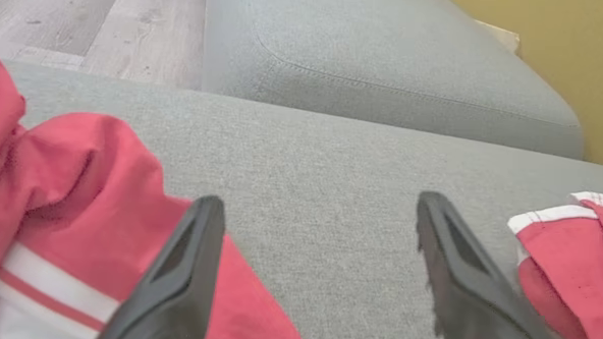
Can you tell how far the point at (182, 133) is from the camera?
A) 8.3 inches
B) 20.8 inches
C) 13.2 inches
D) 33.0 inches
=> C
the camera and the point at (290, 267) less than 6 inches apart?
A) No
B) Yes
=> A
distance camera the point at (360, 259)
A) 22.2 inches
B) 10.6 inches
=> B
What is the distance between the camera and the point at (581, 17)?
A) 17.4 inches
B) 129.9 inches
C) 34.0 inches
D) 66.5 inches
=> C
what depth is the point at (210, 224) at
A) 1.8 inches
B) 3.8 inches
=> B
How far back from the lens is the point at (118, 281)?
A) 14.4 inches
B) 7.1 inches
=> B
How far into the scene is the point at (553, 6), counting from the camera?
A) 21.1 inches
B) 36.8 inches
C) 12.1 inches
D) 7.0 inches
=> B
